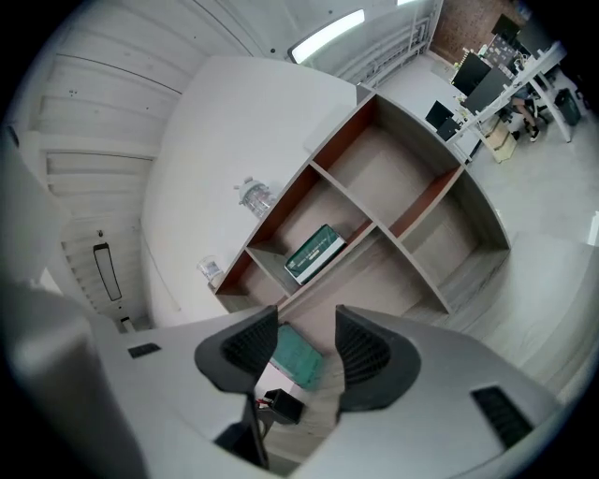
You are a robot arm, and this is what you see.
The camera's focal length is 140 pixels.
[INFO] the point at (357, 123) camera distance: 29.5 centimetres
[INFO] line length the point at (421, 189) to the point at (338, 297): 44.4 centimetres
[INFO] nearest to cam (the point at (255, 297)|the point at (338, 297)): the point at (338, 297)
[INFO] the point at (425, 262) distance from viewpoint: 35.5 centimetres
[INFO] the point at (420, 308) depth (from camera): 34.9 centimetres
